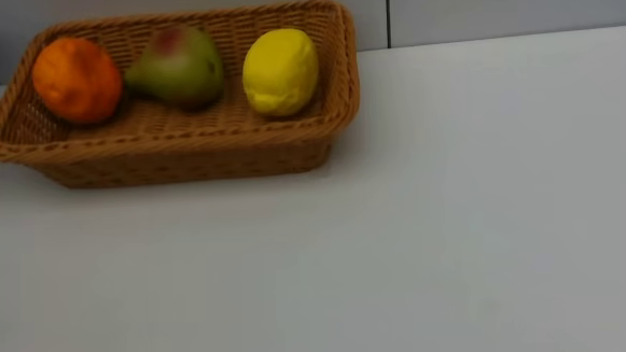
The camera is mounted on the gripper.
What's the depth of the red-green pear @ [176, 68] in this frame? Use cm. 55.7 centimeters.
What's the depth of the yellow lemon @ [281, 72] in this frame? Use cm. 54.2 centimeters.
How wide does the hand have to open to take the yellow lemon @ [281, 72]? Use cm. 6.8 centimeters.
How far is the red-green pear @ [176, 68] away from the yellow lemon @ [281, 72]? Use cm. 9.3 centimeters.
